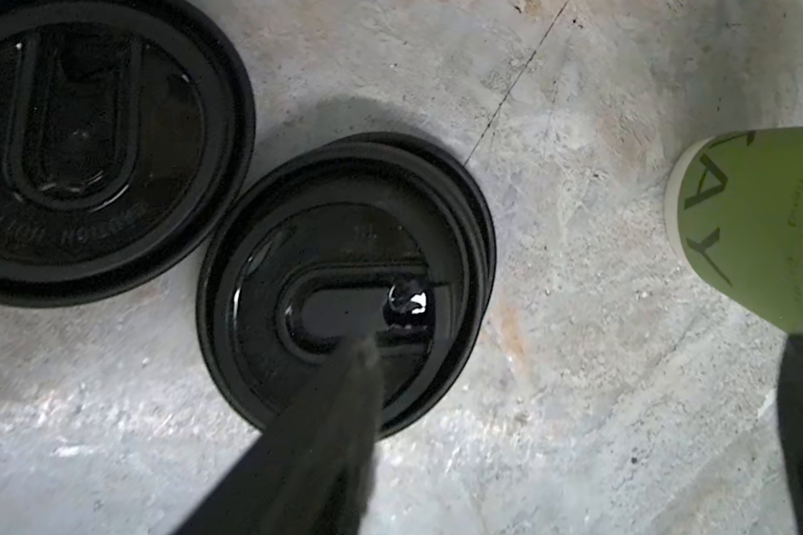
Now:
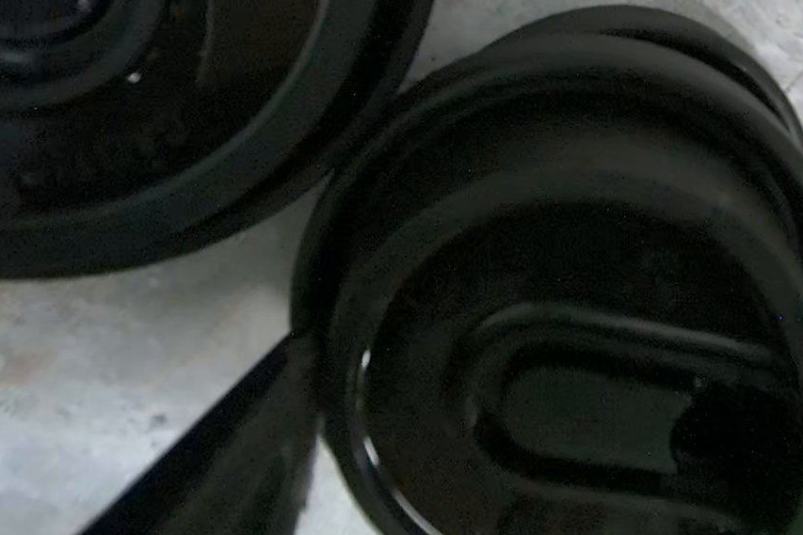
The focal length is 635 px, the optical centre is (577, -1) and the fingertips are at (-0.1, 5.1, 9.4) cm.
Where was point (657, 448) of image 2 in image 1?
[378, 319]
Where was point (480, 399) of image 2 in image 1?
[288, 317]
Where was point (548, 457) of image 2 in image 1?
[326, 338]
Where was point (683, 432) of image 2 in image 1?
[389, 308]
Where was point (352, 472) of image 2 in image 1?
[231, 372]
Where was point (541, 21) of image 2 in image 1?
[316, 147]
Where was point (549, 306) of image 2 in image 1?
[314, 256]
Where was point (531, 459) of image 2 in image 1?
[318, 341]
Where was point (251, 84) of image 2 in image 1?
[173, 186]
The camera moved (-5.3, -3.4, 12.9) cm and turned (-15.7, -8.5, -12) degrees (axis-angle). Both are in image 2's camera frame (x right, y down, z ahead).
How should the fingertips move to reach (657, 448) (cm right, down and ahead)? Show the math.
Same point in image 1: (378, 319)
Lens distortion: small
Corrected for the turn = (378, 319) rotated by (15.7, 8.5, 12) degrees = (452, 84)
Parallax in y = 84 − 448 = -364 px
Pixels from centre = 84 − (-1) = 85 px
Depth = (focal length × move down − pixels from centre × move ahead) ÷ parallax = (635 × (-3.4) − 85 × 12.9) ÷ (-364) = (-2159 − 1096.5) ÷ (-364) = -3255.5 ÷ (-364) = 8.9 cm
Right of the camera ≈ 1.1 cm
Down from the camera ≈ 5.9 cm
Offset = (right, down, depth) − fingertips = (1.1, 5.9, 8.9) − (-0.1, 5.1, 9.4) = (1.2, 0.8, -0.5) cm
Would the fingertips close on that exact spot? yes
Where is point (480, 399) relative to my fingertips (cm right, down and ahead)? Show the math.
Same point in image 1: (288, 317)
Lens distortion: small
Corrected for the turn = (288, 317) rotated by (15.7, 8.5, 12) degrees = (378, 64)
Parallax in y = 64 − 399 = -335 px
Pixels from centre = 64 − (-1) = 65 px
Depth = (focal length × move down − pixels from centre × move ahead) ÷ parallax = (635 × (-3.4) − 65 × 12.9) ÷ (-335) = (-2159 − 838.5) ÷ (-335) = -2997.5 ÷ (-335) = 8.9 cm
Right of the camera ≈ -1.4 cm
Down from the camera ≈ 5.3 cm
Offset = (right, down, depth) − fingertips = (-1.4, 5.3, 8.9) − (-0.1, 5.1, 9.4) = (-1.3, 0.2, -0.5) cm
Would the fingertips close on that exact spot? yes
